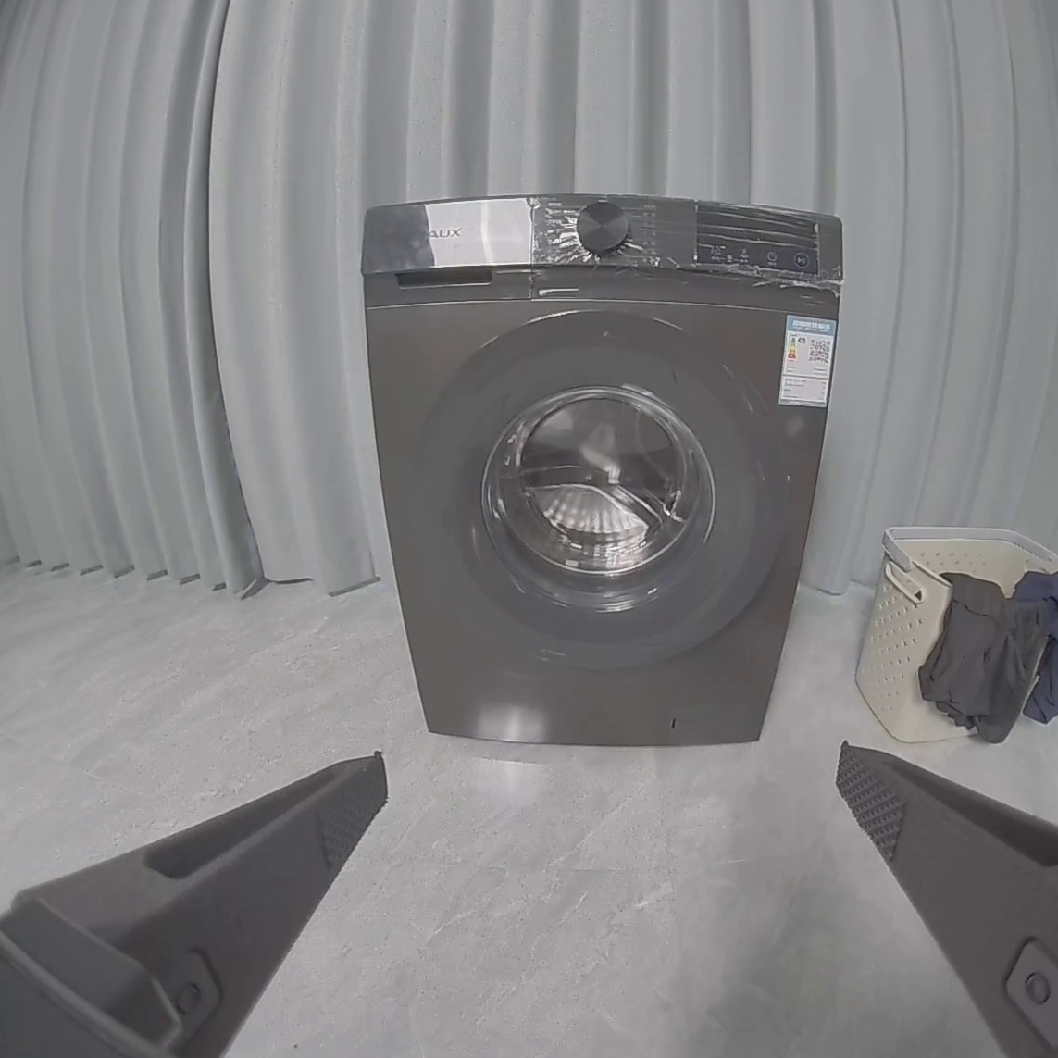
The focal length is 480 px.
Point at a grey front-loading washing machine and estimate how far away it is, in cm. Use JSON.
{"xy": [604, 379], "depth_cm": 57.1}
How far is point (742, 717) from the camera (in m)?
0.763
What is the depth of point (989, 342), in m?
1.038
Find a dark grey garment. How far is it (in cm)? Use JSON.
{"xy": [981, 665], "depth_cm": 62.4}
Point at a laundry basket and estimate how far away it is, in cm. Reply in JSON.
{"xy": [913, 591], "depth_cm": 73.9}
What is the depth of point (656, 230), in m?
0.498
